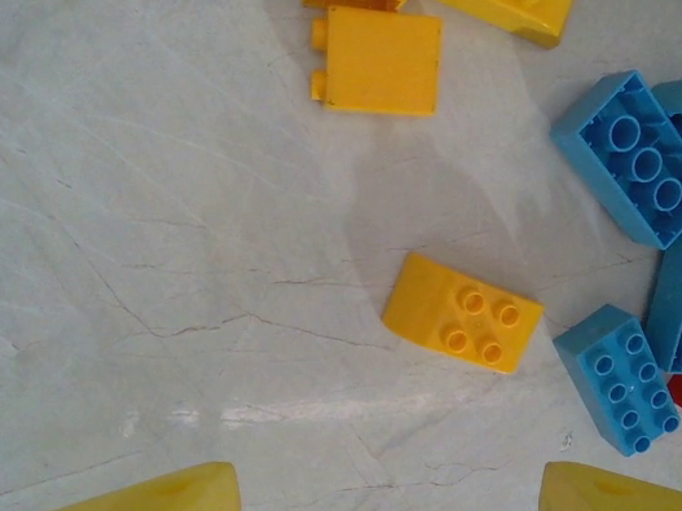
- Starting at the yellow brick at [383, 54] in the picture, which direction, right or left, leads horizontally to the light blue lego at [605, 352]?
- Right.
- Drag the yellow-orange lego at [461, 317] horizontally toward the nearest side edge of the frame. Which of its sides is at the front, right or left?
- Right.
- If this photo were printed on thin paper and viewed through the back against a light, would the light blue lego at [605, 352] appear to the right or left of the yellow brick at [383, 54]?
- Left.
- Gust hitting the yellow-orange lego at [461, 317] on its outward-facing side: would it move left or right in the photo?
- Left.
